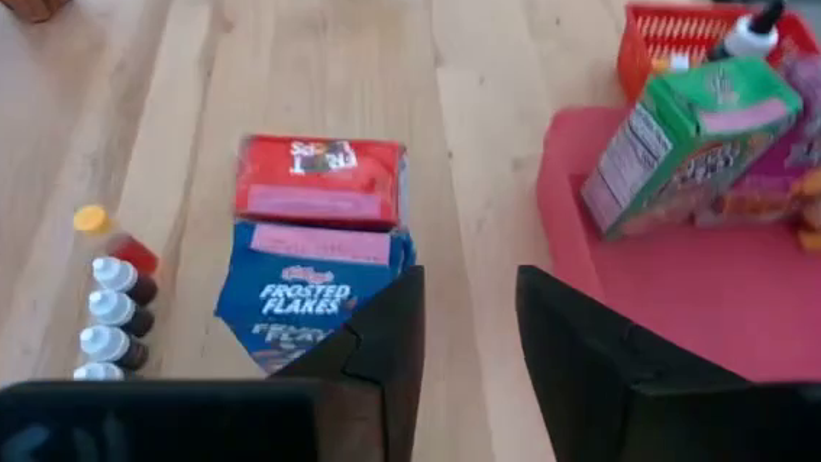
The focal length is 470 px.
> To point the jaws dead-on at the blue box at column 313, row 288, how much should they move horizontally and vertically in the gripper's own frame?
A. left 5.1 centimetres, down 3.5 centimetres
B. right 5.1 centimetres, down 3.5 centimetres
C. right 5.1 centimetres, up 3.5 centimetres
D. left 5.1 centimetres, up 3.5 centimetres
A
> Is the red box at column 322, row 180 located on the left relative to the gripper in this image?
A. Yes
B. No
A
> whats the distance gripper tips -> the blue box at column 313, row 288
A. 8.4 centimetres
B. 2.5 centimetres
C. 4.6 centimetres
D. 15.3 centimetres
A
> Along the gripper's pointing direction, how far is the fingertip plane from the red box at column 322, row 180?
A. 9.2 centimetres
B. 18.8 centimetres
A
